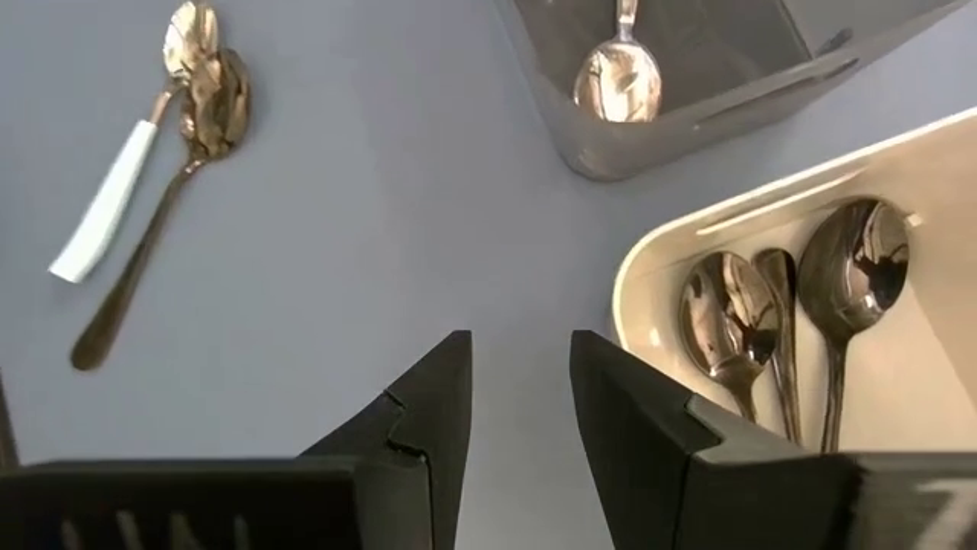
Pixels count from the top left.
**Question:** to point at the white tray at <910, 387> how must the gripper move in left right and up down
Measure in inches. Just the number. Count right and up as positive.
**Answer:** (6.4, -2.3)

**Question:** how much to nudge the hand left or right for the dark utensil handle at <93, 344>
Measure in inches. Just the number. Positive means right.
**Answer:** -8.1

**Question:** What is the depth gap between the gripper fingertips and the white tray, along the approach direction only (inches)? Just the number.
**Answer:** 3.1

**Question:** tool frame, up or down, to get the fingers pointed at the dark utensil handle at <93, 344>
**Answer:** down

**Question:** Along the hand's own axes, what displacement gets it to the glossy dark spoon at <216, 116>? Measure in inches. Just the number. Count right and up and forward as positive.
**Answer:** (-5.6, 1.7, 6.3)

